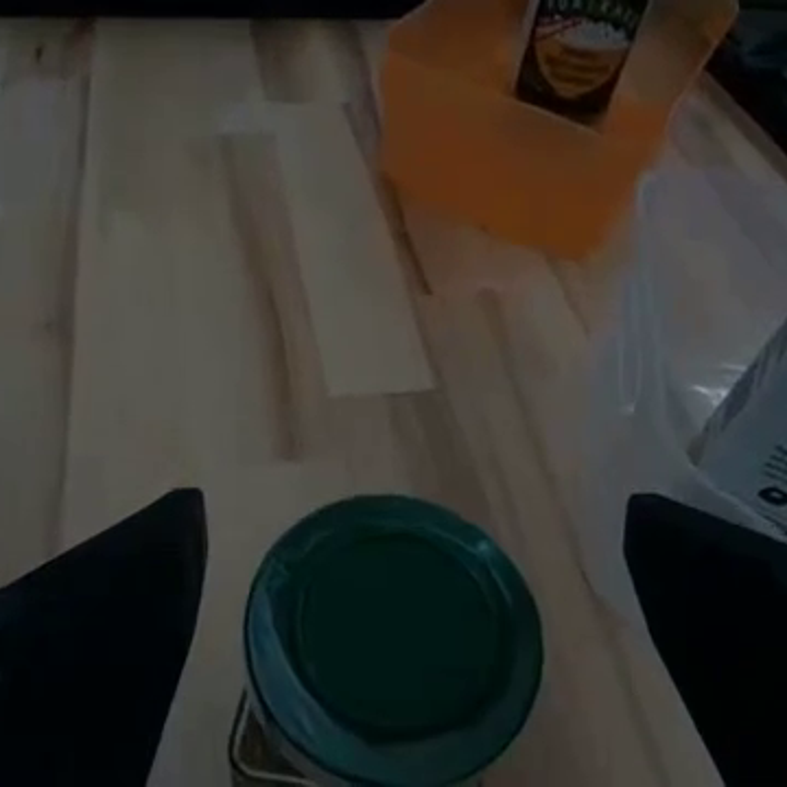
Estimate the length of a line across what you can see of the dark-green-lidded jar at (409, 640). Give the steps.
Physical size ~ 4.4 cm
Edge pixels: (245, 640), (541, 640)
Size in the image = 541 - 245 = 296 px
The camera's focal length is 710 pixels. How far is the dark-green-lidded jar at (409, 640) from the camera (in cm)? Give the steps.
Depth = focal length * physical size / size in the image = 710 * 4.4 / 296 = 10.6 cm
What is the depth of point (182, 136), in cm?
36.1
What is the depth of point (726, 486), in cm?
23.6
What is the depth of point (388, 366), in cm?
27.9
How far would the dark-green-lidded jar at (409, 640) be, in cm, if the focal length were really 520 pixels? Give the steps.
Depth = focal length * physical size / size in the image = 520 * 4.4 / 296 = 7.7 cm
